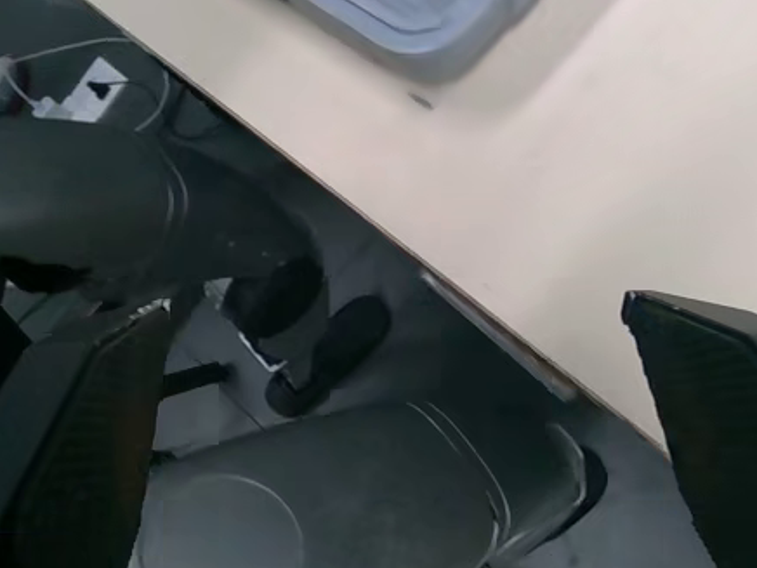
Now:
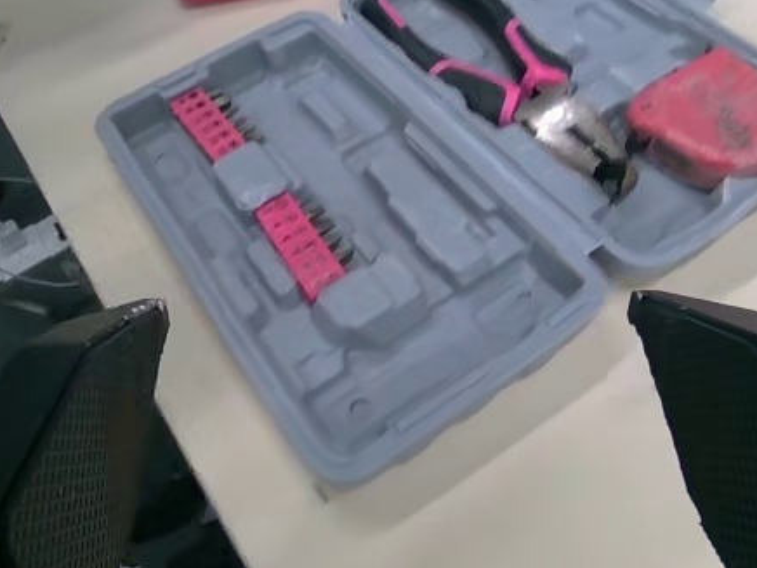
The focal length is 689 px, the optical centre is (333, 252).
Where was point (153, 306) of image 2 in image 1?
on the gripper
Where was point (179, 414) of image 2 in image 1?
[221, 82]
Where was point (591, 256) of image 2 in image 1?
out of view
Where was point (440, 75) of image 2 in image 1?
out of view
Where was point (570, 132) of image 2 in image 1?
out of view
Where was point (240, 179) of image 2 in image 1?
out of view
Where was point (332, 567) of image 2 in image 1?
[461, 173]
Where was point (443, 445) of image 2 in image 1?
out of view
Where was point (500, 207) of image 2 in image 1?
out of view
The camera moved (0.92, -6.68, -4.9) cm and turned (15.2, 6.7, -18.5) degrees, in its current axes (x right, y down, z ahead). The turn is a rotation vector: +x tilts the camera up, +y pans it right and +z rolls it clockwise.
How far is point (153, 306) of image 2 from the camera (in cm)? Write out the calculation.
Match in image 1: it moves with the camera, so can't triangulate
Estimated depth ≈ 10.0 cm
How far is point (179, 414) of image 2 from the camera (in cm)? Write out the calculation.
Match in image 1: (221, 82)
Lens distortion: small
Without the rotation = (221, 82) rotated by (-15.2, -6.7, 18.5) degrees = (173, 225)
Shift in y = 225 − 414 = -189 px
Pixels from centre = 225 − 252 = -27 px
Depth = (focal length × move down − pixels from centre × move ahead) / shift = (689 × (-6.68) − (-27) × (-4.9)) / (-189) = (-4602.52 − 132.3) / (-189) = -4734.82 / (-189) = 25.1 cm
